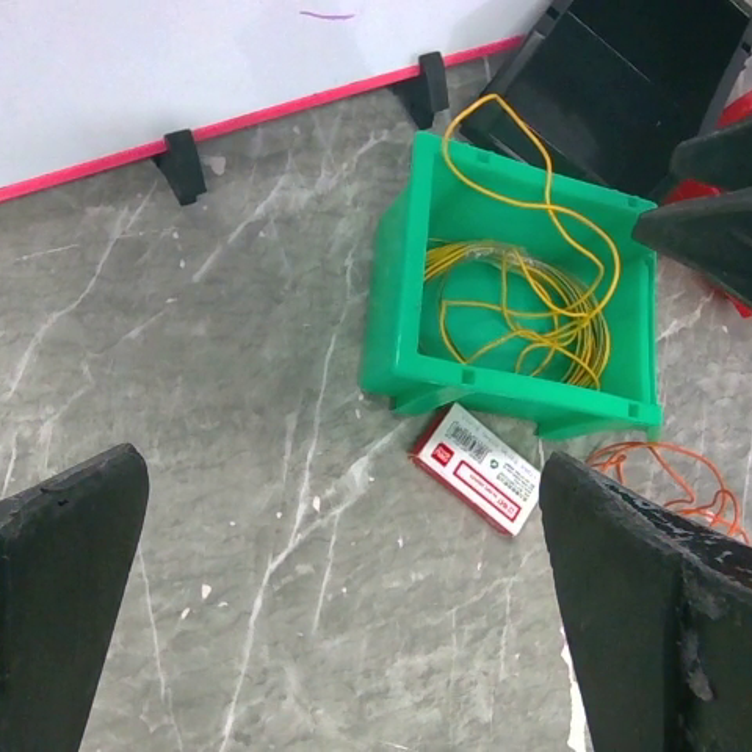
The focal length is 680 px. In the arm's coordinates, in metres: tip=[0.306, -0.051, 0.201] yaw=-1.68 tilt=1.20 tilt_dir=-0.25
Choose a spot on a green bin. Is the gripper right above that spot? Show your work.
Green bin: at (395, 314)
Spot straight below the gripper: (218, 522)
Gap right in the image ~ 0.061 m
Gap up in the image ~ 0.088 m
Image right, in the arm's axes = (cos(yaw), sin(yaw)) = (cos(-1.68), sin(-1.68)) = (-0.109, -0.994)
Image up, in the arm's axes = (-sin(yaw), cos(yaw)) = (0.994, -0.109)
Move = gap right * image right + gap up * image up = 0.061 * (-0.109, -0.994) + 0.088 * (0.994, -0.109) = (0.081, -0.070) m
Goal = tip + move = (0.306, -0.051) + (0.081, -0.070) = (0.387, -0.121) m
Distance to move = sqrt(0.081**2 + (-0.070)**2) = 0.107 m
Lined up (within 0.02 m)? 0.107 >= 0.02, so no
